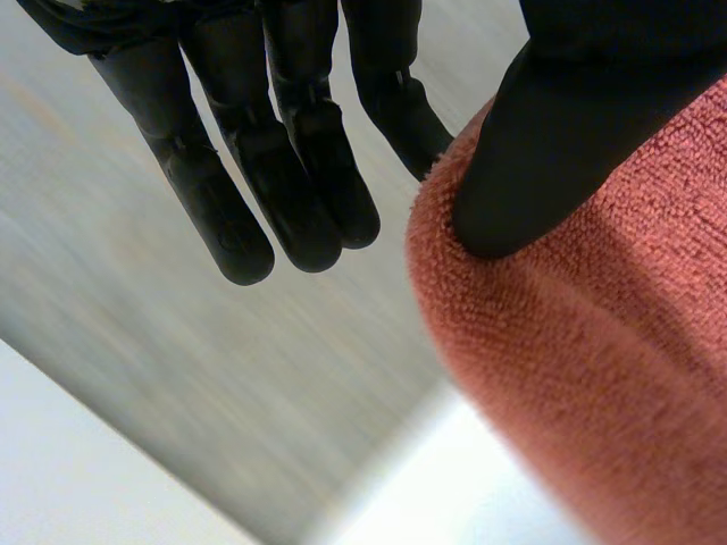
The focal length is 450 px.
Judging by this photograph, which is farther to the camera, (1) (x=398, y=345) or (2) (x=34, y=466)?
(1) (x=398, y=345)

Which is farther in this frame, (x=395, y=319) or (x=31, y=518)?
(x=395, y=319)

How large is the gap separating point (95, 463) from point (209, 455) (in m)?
0.14

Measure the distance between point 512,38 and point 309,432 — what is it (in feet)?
1.93

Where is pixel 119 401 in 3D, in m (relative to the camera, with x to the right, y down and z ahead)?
(-0.297, 0.152, 0.538)

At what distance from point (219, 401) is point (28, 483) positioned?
198mm

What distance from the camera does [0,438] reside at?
0.43m

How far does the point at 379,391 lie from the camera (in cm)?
59.2

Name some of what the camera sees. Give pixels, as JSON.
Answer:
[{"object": "towel", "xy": [591, 376]}]

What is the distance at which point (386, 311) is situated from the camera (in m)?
0.59

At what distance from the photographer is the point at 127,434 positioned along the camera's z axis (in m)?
0.54

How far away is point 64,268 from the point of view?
51.7 centimetres

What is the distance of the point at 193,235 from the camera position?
1.768 ft

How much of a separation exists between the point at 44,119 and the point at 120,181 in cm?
10.3

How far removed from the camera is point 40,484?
16.54 inches

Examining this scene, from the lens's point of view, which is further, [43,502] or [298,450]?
[298,450]

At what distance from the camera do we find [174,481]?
515 millimetres

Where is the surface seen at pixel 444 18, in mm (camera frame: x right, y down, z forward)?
(104, -334, 573)
